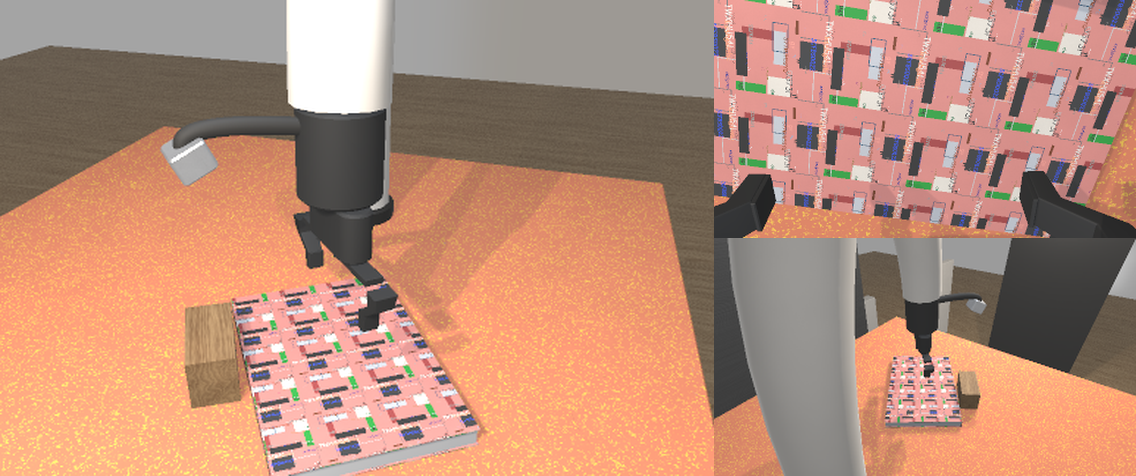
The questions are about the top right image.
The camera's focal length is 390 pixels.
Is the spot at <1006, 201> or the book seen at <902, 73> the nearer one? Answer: The book seen at <902, 73>.
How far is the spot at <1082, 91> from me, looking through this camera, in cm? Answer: 21.6 centimetres.
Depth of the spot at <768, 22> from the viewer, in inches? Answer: 7.8 inches.
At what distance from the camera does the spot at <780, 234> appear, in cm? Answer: 29.3 centimetres.
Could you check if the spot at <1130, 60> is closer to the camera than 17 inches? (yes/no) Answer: Yes.
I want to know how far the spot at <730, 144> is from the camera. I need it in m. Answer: 0.235 metres.
